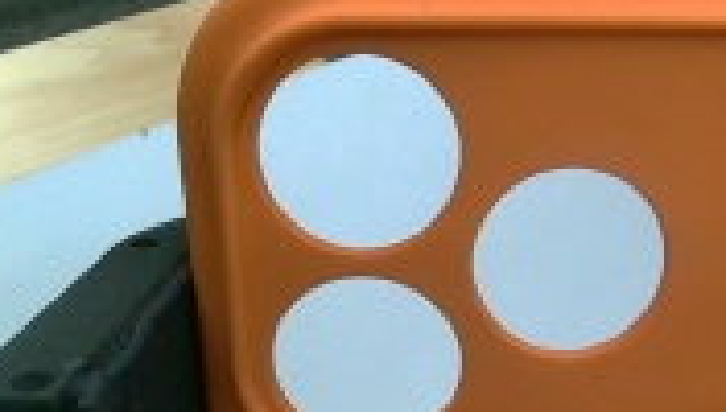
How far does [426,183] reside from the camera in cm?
43.7

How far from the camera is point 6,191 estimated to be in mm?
399

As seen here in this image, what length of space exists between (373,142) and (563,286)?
0.393ft

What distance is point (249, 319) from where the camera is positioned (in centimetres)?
7.6

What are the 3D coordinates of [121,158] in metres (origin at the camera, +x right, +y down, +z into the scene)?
(-0.105, -0.021, 0.420)

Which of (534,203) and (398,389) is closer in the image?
(398,389)

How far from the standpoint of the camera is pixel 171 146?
429mm

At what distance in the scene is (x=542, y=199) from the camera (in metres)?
0.442

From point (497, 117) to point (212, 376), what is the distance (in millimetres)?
33

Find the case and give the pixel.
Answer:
[608,356]

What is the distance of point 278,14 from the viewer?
0.230 feet

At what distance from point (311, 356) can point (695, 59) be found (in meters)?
0.305

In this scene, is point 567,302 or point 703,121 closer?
point 703,121

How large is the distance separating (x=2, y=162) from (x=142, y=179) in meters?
0.070

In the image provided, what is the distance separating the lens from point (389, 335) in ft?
1.223

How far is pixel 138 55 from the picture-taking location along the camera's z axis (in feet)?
1.645

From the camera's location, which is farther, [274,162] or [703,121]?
[274,162]

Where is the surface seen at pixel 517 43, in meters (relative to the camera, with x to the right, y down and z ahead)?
(0.012, -0.013, 0.069)
